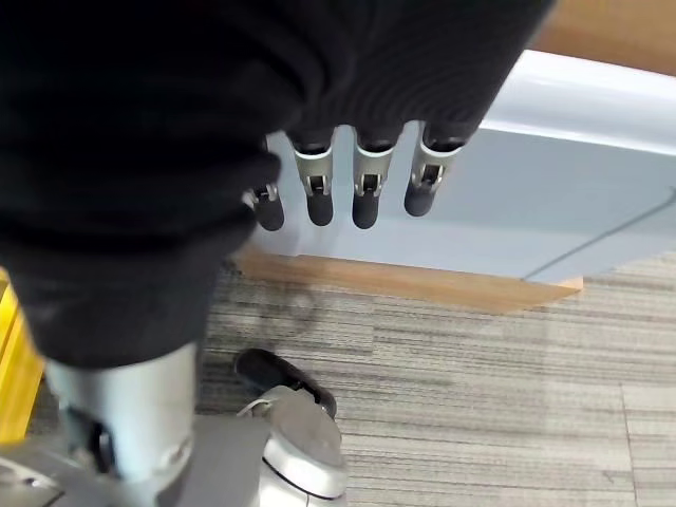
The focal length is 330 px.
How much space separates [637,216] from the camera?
240 mm

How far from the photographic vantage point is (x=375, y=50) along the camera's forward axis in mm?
75

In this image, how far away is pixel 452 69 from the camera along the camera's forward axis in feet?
0.27

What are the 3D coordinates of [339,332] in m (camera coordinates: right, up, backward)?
(0.031, -0.110, -0.601)

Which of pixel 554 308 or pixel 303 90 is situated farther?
pixel 554 308

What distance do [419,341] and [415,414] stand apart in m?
0.13

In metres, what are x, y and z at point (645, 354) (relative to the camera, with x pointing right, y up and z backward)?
(0.642, -0.165, -0.657)

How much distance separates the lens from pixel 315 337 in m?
0.59

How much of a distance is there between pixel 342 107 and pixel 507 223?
24.0 cm

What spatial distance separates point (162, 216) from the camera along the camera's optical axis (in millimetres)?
61

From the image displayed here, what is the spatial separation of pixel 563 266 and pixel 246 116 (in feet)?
1.34

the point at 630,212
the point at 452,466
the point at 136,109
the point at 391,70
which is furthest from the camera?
the point at 452,466

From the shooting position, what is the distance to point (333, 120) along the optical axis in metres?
0.09

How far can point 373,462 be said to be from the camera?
0.57m

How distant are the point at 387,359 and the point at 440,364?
0.10m

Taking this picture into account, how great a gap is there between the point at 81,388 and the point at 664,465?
94.5cm

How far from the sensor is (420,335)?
0.62 metres

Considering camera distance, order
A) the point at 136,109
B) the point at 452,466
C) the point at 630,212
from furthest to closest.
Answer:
the point at 452,466
the point at 630,212
the point at 136,109

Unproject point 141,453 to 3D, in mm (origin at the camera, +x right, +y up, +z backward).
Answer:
(-53, -53, -98)

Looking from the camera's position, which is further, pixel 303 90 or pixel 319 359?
pixel 319 359

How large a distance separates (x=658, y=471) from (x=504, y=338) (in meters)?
0.38

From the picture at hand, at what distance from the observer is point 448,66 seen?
0.08m

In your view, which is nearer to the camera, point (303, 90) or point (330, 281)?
point (303, 90)
